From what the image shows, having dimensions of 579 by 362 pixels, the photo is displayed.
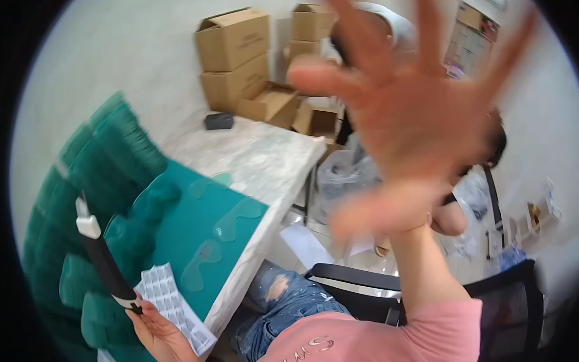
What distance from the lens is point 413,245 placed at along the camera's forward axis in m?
0.211

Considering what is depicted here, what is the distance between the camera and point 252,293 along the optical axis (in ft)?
1.654

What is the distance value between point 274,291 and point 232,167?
0.415 m

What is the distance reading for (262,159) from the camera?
25.21 inches

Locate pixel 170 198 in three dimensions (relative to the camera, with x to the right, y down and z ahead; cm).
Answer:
(-38.6, 5.4, 53.4)

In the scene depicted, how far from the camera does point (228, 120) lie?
748mm

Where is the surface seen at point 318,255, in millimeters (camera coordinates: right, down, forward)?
(188, 487, 1178)

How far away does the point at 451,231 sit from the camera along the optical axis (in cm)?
80.2

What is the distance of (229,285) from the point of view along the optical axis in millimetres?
402

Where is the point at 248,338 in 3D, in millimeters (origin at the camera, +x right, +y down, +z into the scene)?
(-136, 477, 430)

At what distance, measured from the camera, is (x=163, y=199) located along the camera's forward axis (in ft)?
1.711

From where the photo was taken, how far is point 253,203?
1.866 ft

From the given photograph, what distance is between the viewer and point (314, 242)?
1.274 meters
